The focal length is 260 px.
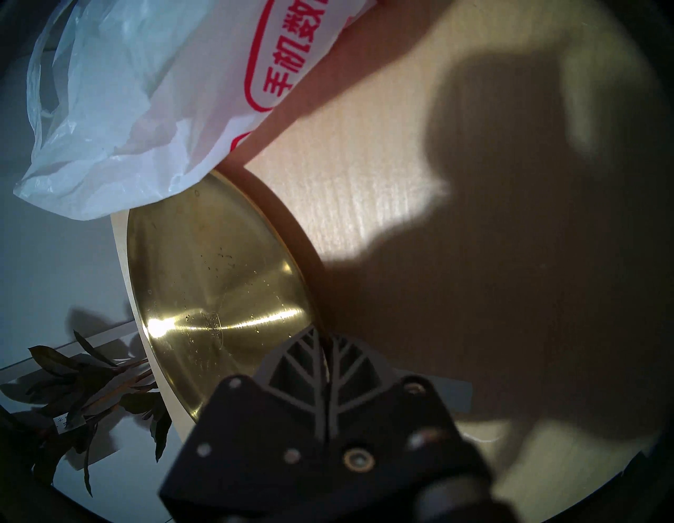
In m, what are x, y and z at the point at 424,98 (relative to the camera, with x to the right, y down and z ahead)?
(0.028, -0.050, 0.073)

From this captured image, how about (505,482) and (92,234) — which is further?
(92,234)

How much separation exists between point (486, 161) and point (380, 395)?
0.243ft

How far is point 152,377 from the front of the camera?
97.1 cm

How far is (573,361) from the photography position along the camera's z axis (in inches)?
2.55

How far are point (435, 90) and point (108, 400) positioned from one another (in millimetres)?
1318

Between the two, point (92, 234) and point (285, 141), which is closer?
point (285, 141)

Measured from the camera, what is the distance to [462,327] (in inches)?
3.28

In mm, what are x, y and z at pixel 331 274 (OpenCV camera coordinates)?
(-1, 6, 109)

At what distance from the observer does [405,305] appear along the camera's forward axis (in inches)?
3.67

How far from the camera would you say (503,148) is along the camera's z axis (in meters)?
0.07

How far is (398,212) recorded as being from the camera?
0.09 m

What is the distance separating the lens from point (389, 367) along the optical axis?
87mm

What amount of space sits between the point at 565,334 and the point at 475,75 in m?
0.08

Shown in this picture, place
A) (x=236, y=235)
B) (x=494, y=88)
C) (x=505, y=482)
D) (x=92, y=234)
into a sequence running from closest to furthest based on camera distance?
(x=494, y=88) → (x=505, y=482) → (x=236, y=235) → (x=92, y=234)

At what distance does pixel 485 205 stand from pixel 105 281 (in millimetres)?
1531

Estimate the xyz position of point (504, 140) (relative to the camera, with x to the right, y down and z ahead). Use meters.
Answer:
(0.048, -0.034, 0.065)

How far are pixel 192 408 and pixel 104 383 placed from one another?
3.378ft

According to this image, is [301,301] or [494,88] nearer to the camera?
[494,88]

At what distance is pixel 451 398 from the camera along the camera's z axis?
9.1 cm

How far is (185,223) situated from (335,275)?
0.12 m

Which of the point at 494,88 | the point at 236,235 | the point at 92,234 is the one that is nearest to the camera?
the point at 494,88

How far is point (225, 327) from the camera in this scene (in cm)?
17.3
